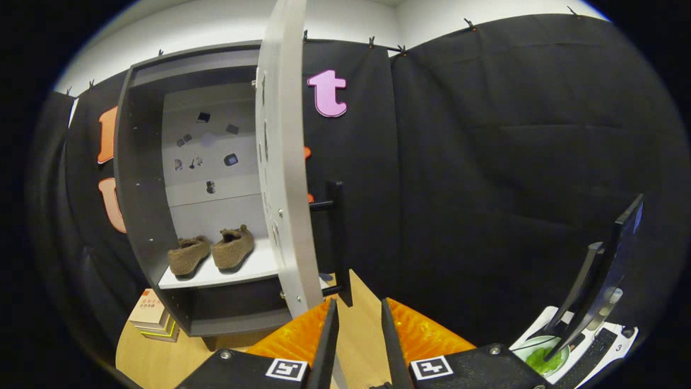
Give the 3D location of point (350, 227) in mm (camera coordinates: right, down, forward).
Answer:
(24, 172, 1049)

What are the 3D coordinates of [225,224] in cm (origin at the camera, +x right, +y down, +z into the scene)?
(-39.6, 10.7, 68.2)

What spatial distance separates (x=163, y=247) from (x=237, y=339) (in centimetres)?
38.2

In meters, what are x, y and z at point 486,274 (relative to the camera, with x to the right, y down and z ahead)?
(0.546, 0.353, 0.729)

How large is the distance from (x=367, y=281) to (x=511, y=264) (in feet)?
2.348

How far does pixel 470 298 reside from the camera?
2.595 feet

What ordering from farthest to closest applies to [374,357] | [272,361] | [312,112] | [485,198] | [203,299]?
1. [312,112]
2. [485,198]
3. [203,299]
4. [374,357]
5. [272,361]

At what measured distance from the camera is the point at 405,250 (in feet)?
3.649

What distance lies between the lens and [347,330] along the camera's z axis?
1.933 ft

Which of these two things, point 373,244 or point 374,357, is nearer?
point 374,357

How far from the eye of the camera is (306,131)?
3.101 feet

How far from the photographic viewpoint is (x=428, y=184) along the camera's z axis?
94.5 cm

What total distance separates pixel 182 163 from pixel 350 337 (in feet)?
2.636

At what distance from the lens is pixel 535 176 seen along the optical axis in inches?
21.67

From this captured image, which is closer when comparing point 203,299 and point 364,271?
point 203,299

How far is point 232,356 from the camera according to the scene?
0.069m

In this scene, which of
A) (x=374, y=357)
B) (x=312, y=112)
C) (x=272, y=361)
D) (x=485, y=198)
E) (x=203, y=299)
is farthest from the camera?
(x=312, y=112)

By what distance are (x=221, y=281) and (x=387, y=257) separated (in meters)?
0.854

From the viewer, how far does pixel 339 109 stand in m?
0.958

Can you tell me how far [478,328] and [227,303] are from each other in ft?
3.343

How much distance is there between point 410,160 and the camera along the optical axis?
101.3 cm

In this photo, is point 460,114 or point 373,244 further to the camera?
point 373,244

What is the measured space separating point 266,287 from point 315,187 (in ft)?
1.681
